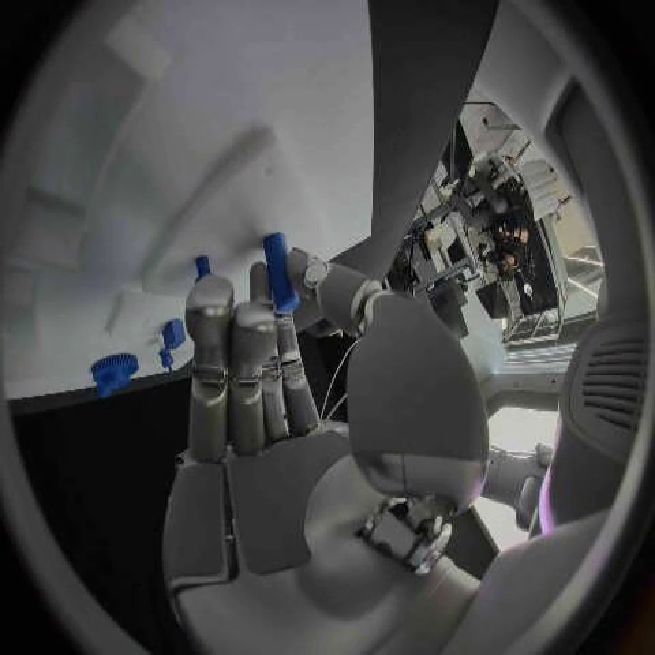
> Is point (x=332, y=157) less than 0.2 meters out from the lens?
Yep
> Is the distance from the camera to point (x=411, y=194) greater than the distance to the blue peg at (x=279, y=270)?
Yep
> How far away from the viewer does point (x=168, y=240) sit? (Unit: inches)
Roughly 3.0 inches
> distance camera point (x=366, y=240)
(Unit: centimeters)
Roughly 22.6 centimeters
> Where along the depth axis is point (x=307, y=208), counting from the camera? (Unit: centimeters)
Roughly 12.0 centimeters
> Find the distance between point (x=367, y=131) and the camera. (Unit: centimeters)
Roughly 8.0 centimeters
